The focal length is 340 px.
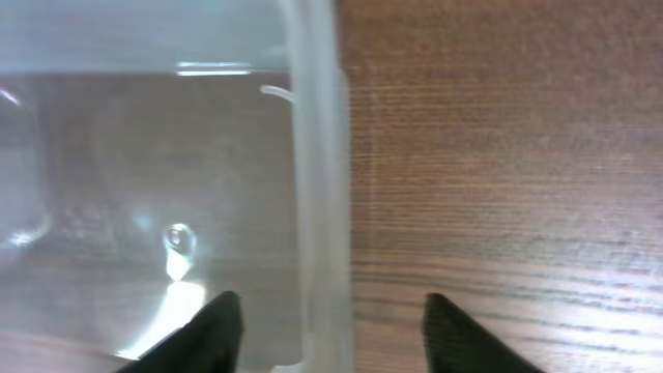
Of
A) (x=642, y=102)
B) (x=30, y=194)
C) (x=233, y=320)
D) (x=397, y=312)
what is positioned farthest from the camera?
(x=30, y=194)

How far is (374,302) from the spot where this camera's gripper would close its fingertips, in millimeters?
72

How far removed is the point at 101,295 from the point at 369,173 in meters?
0.173

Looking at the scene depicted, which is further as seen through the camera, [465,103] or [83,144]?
[83,144]

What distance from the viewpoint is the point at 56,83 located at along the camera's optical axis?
17.0 centimetres

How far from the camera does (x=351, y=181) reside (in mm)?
150

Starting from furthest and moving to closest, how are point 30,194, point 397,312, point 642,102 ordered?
point 30,194 > point 397,312 > point 642,102

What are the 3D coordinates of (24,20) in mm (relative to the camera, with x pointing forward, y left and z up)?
(167, 152, 82)

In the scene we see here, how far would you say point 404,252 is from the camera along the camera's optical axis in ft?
0.498

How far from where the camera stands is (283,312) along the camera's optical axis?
0.172 meters

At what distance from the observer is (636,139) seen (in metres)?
0.124

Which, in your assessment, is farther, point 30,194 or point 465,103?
point 30,194

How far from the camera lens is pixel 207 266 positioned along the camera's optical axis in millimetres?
175

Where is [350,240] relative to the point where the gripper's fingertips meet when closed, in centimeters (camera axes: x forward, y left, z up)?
(6.1, -1.0, 0.9)

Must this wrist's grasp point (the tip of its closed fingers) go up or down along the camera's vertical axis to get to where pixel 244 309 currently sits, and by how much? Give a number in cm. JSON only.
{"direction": "down", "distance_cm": 3.0}

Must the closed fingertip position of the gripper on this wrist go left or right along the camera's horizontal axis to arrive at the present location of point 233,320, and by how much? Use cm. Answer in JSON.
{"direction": "left", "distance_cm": 2.5}

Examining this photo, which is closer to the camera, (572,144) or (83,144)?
(572,144)

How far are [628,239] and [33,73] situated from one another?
0.285 metres

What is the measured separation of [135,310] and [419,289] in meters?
0.160

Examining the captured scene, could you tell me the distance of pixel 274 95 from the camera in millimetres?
148

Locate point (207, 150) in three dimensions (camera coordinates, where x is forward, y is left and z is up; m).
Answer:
(0.161, 0.058, 0.016)

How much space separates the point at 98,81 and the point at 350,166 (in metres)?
0.132

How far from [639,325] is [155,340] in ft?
0.781

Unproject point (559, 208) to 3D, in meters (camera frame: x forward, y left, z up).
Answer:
(0.135, -0.093, -0.010)

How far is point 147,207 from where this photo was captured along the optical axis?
175mm

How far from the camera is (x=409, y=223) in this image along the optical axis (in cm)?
14.9

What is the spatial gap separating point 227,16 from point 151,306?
0.159 m
